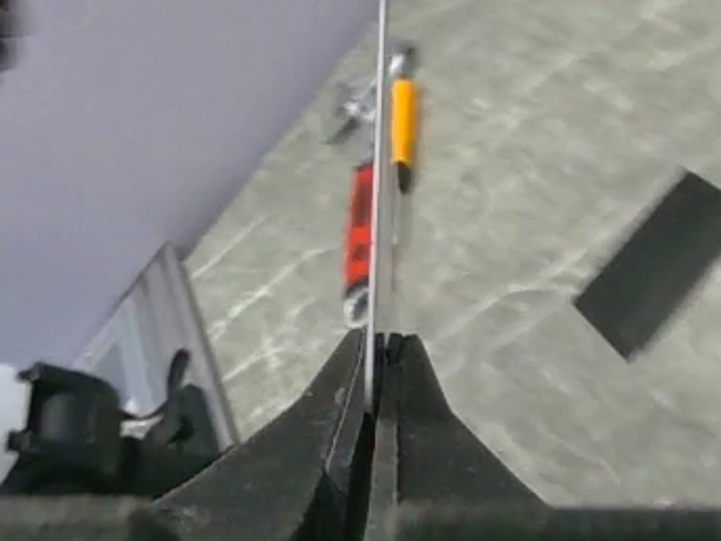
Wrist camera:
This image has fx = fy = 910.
Along the camera's viewing axis, point (625,28) is 0.54 m out.
Relative to the camera, point (348,250) sits at a depth of 0.65 m.
Going straight from point (103,359) to point (300,122) covers 0.29 m.
The difference in camera distance, point (300,122) minus point (313,498), is 0.71 m.
Taking depth into account, point (405,313) and point (348,250) are 0.09 m apart.
